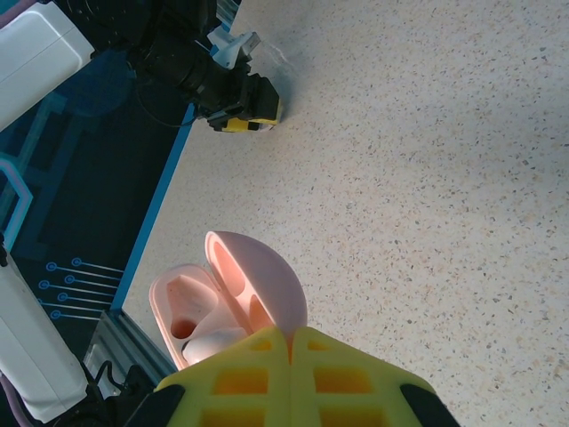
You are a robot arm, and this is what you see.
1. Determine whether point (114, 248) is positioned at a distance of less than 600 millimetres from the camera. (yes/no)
No.
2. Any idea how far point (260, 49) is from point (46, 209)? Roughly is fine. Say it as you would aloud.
Four hundred ninety-nine millimetres.
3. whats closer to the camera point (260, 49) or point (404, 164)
Point (404, 164).
